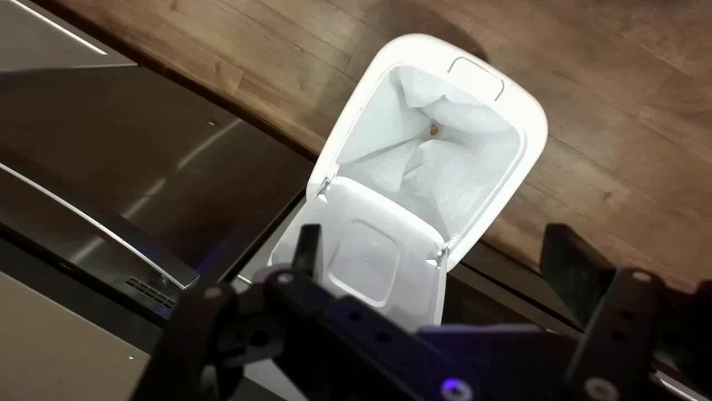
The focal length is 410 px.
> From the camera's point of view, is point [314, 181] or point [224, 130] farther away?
Point [224, 130]
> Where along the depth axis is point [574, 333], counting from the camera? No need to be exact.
41 inches
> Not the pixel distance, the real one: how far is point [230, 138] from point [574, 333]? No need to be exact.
40 inches
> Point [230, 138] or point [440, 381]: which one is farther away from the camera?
Point [230, 138]
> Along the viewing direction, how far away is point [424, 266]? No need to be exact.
28 inches
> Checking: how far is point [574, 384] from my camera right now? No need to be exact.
3 inches
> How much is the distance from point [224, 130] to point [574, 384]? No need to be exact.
44 inches
